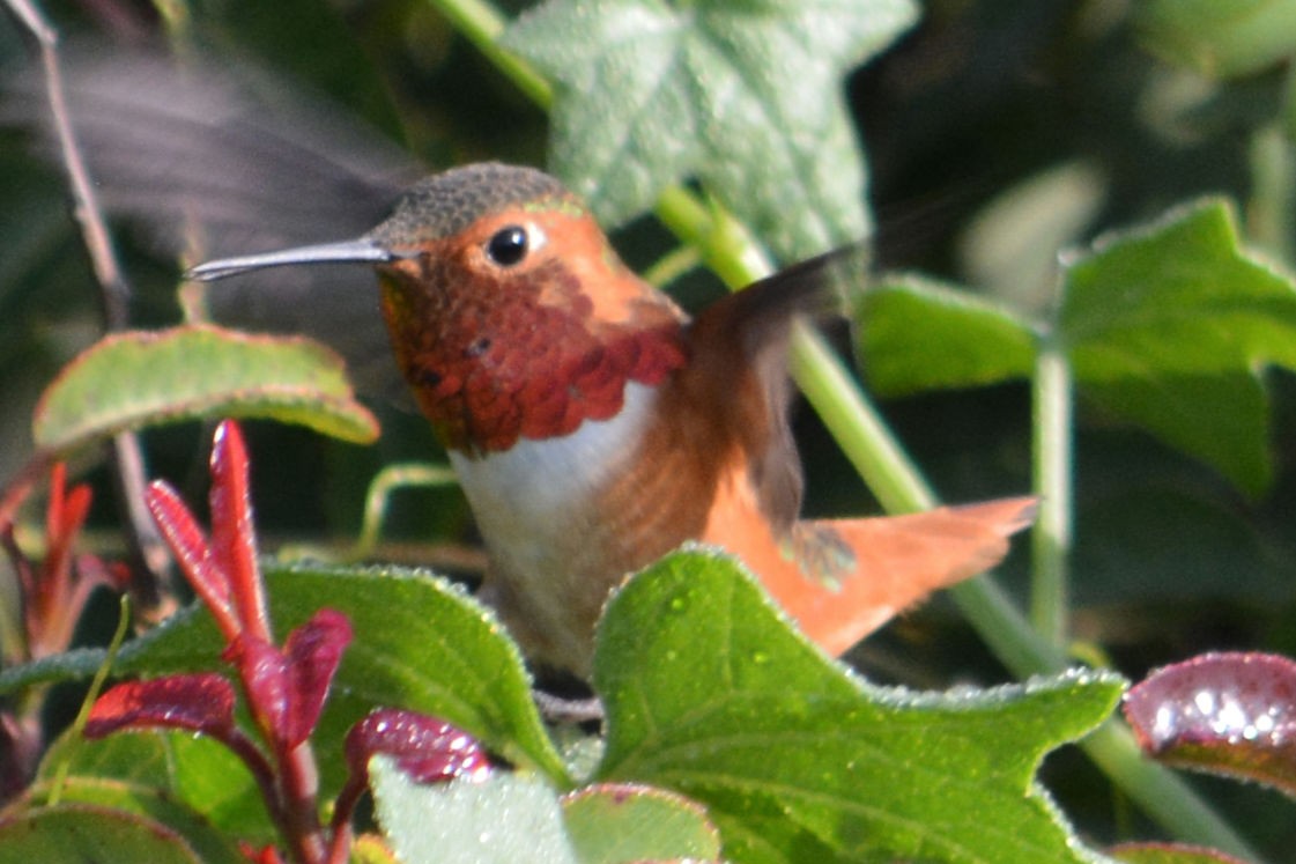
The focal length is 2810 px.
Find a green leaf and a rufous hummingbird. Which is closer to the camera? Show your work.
Green leaf: at (824, 735), depth ~ 19.5 cm
Rufous hummingbird: at (622, 416), depth ~ 25.8 cm
Depths: 19.5 < 25.8
Closer: green leaf
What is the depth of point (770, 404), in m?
0.258
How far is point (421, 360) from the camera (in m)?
0.256
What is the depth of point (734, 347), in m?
0.254
